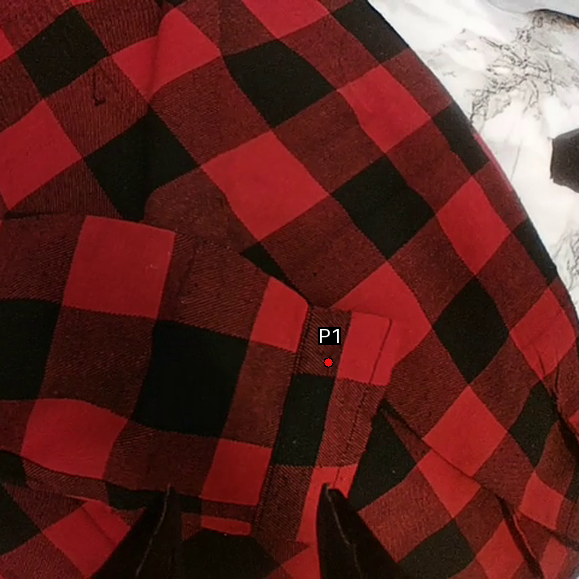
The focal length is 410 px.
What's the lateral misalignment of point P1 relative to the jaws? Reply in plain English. 1.2 in right to line up with point P1.
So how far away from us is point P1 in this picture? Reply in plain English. 6.1 in.
